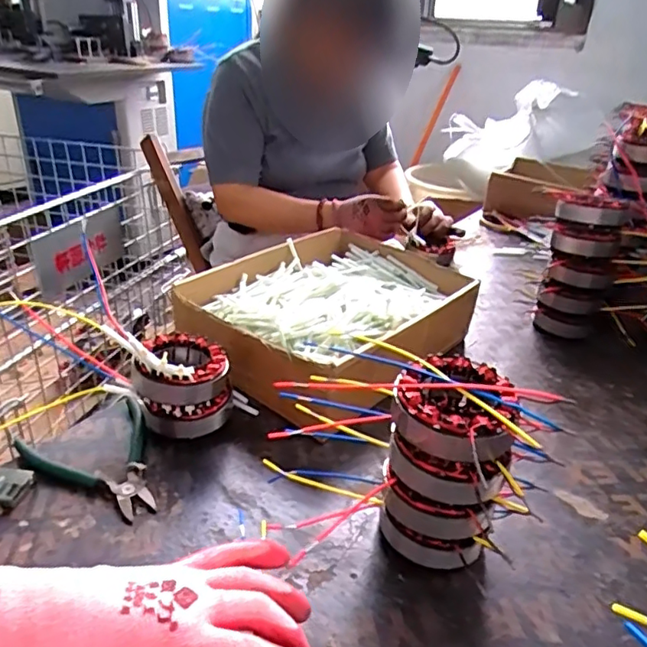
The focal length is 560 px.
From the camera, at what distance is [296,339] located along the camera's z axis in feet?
1.892

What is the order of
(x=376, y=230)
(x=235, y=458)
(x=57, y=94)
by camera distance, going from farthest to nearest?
(x=57, y=94), (x=376, y=230), (x=235, y=458)

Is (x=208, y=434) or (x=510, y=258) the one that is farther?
(x=510, y=258)

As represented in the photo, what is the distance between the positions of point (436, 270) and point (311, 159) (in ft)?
1.382

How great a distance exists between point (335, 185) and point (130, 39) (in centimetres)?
97.9

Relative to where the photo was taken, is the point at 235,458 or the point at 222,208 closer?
the point at 235,458

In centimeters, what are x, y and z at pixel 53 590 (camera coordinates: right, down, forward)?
(-14.5, 14.3, 29.9)

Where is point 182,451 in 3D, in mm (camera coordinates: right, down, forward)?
(-135, 123, 534)

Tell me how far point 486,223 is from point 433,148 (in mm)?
967

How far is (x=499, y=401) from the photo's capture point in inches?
14.76

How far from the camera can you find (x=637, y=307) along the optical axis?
30.27 inches

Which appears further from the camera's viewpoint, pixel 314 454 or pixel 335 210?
pixel 335 210

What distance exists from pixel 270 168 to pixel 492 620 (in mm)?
827

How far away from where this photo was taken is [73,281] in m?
1.131

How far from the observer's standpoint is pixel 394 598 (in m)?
0.413

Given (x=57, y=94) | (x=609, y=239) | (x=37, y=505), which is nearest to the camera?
(x=37, y=505)

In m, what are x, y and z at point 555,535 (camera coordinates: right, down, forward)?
(0.197, 0.181, 0.473)

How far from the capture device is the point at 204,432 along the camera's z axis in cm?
54.0

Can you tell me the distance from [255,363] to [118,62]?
4.686 feet

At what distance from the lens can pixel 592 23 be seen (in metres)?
1.676

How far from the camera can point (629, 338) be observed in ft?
2.478

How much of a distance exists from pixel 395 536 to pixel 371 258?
0.431m

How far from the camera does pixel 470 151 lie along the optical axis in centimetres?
145.3
